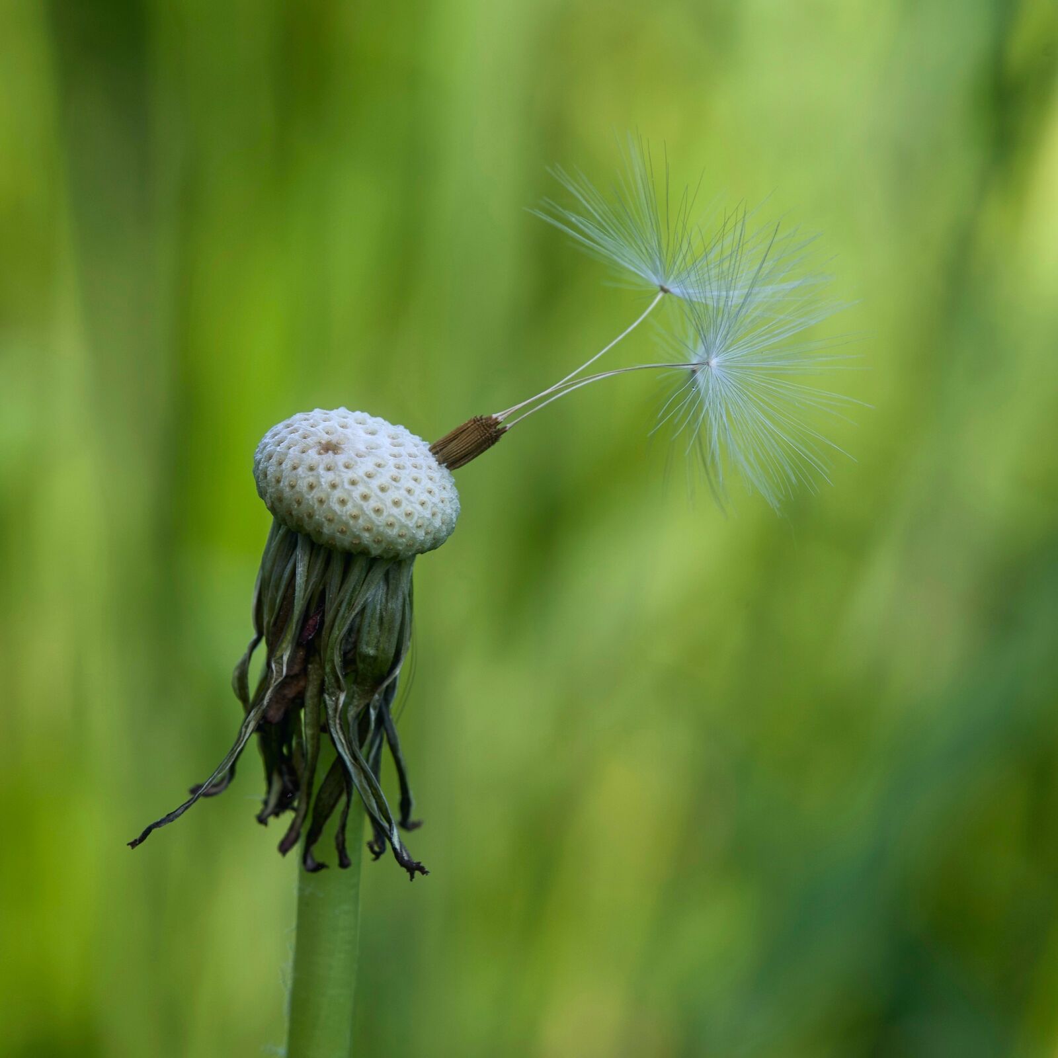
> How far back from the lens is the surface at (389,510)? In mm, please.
about 71 mm
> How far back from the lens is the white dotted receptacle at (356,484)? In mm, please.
about 70 mm
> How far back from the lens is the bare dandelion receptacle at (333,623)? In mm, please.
about 74 mm
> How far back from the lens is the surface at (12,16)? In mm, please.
about 103 mm
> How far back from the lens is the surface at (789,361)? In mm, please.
about 99 mm
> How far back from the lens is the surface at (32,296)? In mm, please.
about 110 mm
